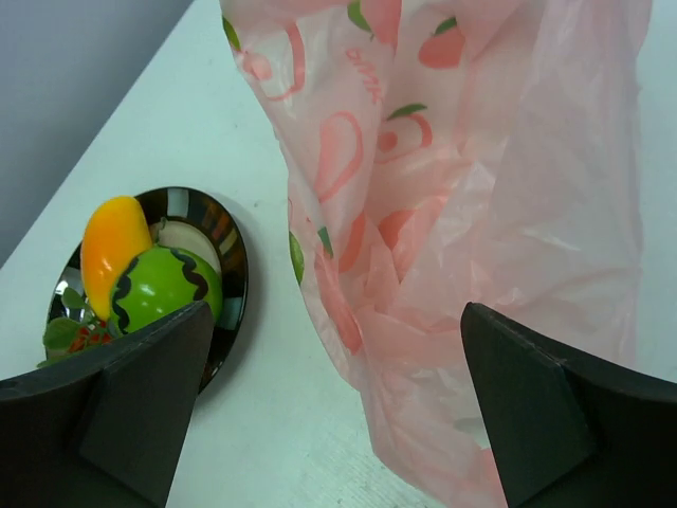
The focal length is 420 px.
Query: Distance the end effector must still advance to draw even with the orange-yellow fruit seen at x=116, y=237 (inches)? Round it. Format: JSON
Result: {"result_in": 6}
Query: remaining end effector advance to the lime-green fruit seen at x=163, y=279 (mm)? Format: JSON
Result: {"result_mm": 95}
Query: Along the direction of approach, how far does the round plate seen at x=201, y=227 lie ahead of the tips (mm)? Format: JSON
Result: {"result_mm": 186}
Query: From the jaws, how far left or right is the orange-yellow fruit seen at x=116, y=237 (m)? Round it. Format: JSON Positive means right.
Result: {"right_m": -0.19}
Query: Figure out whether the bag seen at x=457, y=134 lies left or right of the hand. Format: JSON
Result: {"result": "right"}
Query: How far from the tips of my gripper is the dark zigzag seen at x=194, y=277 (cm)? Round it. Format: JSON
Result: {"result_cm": 19}
